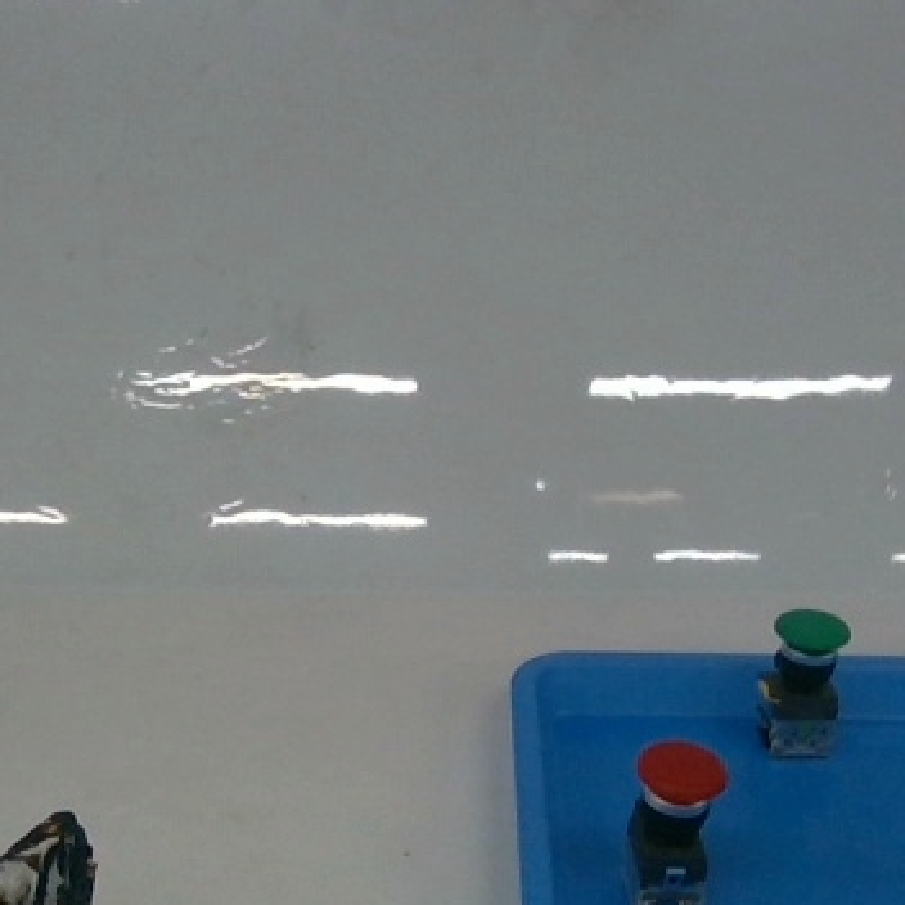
To line up with the red mushroom-cap button, the gripper must shift right.
In the pointing direction, the distance still to close between the jaws and the red mushroom-cap button is 26 centimeters.
